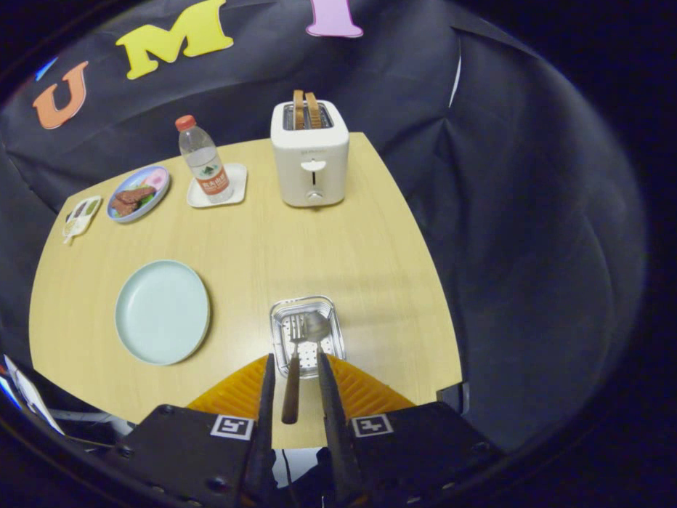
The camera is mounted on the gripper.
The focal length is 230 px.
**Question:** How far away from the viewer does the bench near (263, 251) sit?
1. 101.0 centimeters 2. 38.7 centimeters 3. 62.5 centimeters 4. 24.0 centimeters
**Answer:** 2

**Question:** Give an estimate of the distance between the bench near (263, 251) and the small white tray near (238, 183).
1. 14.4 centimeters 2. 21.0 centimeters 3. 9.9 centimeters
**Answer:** 2

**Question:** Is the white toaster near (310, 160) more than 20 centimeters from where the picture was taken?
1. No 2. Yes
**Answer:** 2

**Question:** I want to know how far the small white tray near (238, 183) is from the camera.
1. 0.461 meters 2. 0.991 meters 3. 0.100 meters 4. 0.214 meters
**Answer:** 1

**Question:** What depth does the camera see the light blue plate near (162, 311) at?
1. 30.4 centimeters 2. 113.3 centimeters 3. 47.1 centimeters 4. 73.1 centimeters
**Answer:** 1

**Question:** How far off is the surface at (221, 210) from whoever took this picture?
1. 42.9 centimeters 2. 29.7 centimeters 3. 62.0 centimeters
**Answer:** 1

